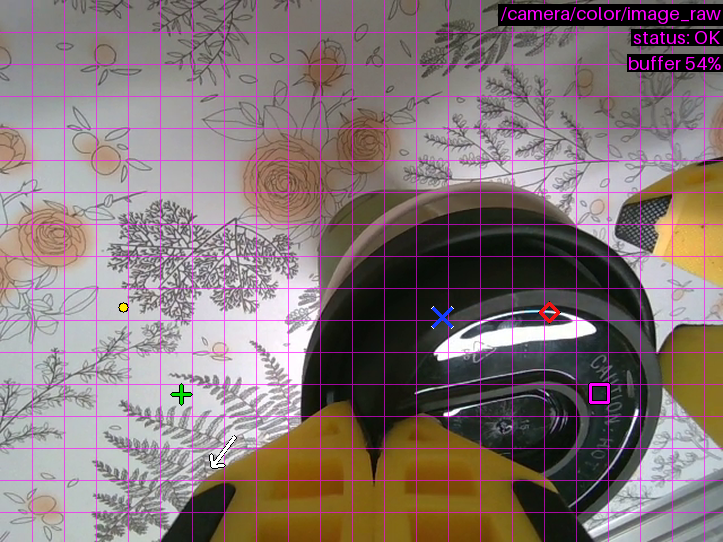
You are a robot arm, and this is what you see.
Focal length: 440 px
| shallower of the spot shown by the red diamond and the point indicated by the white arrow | The spot shown by the red diamond |
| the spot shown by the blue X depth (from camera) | 80 millimeters |
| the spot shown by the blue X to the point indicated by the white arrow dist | 216 millimeters |
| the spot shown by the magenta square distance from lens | 96 millimeters |
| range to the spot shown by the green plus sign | 228 millimeters |
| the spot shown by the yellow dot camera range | 209 millimeters |
